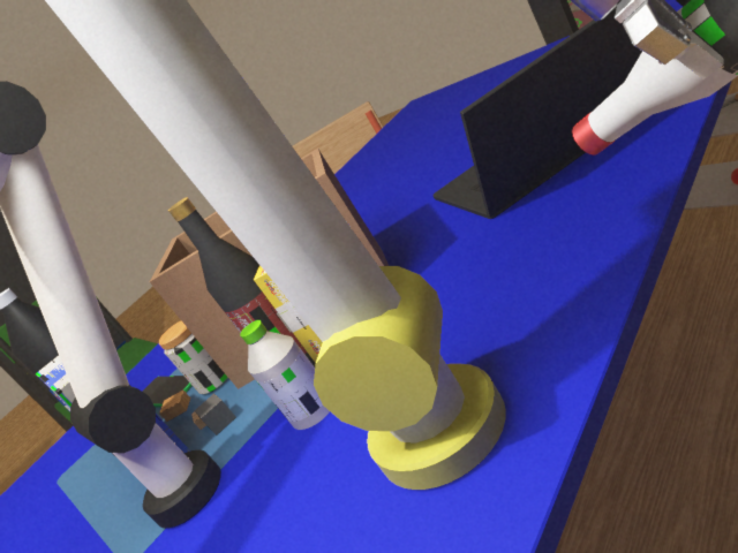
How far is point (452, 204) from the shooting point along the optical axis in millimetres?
1122

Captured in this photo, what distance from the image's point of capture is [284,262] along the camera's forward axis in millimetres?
510

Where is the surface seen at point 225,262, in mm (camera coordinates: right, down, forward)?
(-186, -19, 804)

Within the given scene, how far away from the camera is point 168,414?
3.332 ft

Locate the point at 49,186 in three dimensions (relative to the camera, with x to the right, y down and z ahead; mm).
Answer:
(-353, -100, 684)

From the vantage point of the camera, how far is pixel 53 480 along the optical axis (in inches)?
42.22

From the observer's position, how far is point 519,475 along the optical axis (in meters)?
0.54

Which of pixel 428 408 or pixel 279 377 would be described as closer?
pixel 428 408

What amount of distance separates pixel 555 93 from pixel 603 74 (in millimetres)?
93

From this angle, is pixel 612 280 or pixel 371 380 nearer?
pixel 371 380

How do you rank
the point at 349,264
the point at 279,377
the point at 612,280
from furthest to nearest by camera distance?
the point at 279,377, the point at 612,280, the point at 349,264

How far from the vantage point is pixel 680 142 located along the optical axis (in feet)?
2.88

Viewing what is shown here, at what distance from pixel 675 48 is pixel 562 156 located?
0.63 metres

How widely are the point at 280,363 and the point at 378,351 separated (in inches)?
10.02

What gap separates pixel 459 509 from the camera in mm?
546

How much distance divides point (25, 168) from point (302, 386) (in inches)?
15.46

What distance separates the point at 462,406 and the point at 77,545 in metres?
0.60

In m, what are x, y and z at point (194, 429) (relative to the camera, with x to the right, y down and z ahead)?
(-0.267, 0.234, 0.948)

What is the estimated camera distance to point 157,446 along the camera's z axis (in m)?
0.74

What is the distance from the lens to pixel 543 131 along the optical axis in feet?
3.07

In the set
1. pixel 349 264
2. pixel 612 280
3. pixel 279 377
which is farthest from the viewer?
pixel 279 377

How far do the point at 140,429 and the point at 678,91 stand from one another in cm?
63.8
